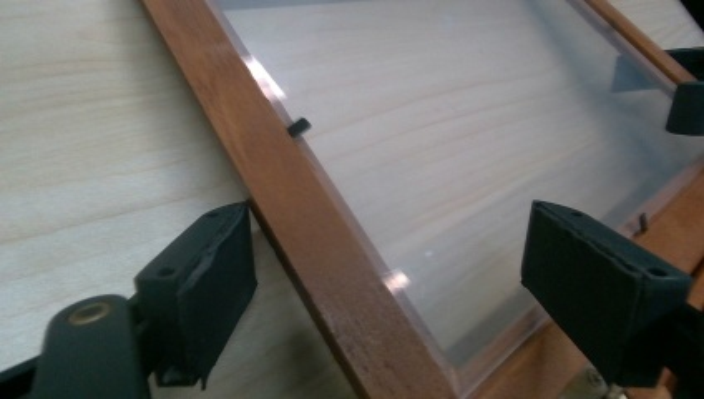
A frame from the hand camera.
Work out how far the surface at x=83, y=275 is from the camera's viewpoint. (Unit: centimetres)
It's roughly 9.5 centimetres from the lens.

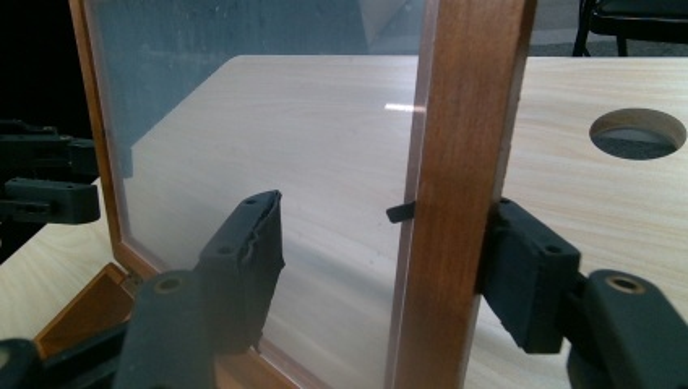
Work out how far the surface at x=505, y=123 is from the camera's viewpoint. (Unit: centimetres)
It's roughly 7.0 centimetres from the lens.

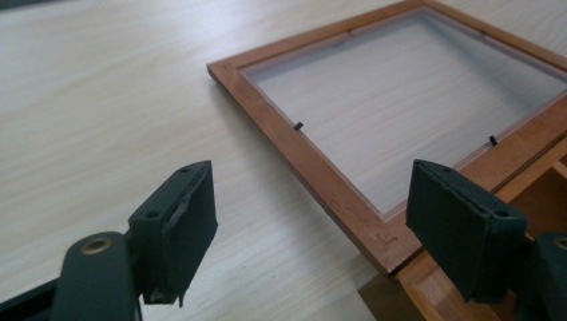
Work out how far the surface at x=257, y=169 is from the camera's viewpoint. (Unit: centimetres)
It's roughly 20.7 centimetres from the lens.

